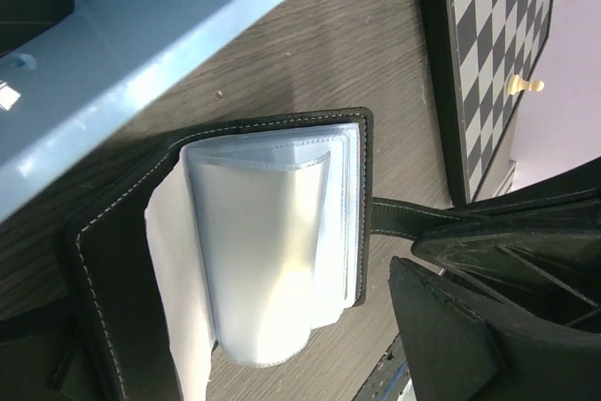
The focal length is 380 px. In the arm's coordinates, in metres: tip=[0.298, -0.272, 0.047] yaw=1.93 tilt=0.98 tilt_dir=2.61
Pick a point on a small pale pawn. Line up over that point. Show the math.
Small pale pawn: pixel (523, 85)
Going straight down, the gripper lands at: (276, 261)
Error right in the picture ≈ 0.406 m
Error up in the picture ≈ 0.066 m
Picture right, in the arm's axes = (cos(yaw), sin(yaw)) = (cos(1.93), sin(1.93)) = (-0.352, 0.936)
Picture up, in the arm's axes = (-sin(yaw), cos(yaw)) = (-0.936, -0.352)
Move = error right · picture right + error up · picture up = 0.406 · (-0.352, 0.936) + 0.066 · (-0.936, -0.352) = (-0.205, 0.357) m
Target = tip + move = (0.298, -0.272) + (-0.205, 0.357) = (0.093, 0.085) m
Distance to move = √((-0.205)² + 0.357²) = 0.412 m
Lined up already (within 0.02 m)? 0.412 ≥ 0.02, so no
